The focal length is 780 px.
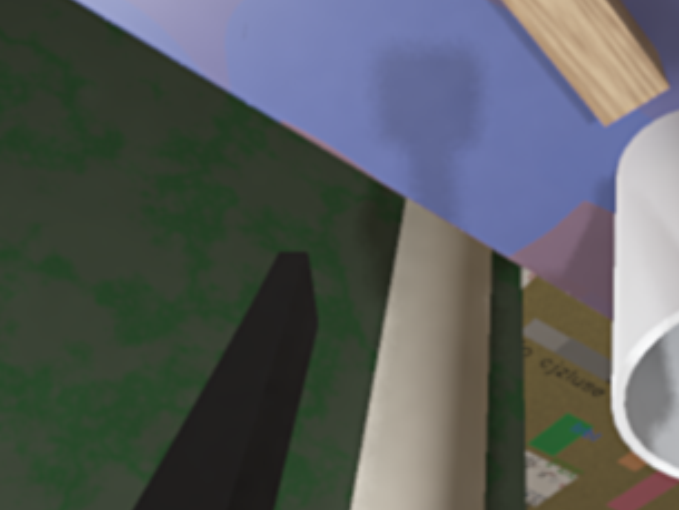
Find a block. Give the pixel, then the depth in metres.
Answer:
(566, 5), 0.209 metres

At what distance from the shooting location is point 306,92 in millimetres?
273

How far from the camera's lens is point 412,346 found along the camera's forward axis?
0.535 metres

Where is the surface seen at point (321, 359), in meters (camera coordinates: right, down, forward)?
(-0.009, 0.066, 0.520)

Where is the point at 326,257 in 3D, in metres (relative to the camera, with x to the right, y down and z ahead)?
(-0.008, 0.001, 0.581)

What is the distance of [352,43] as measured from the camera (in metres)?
0.257

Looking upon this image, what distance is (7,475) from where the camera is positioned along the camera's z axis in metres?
0.389

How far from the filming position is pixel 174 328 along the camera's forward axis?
1.573ft

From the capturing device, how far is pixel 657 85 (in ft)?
0.719

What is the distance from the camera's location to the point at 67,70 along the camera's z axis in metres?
0.564

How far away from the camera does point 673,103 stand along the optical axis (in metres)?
0.249
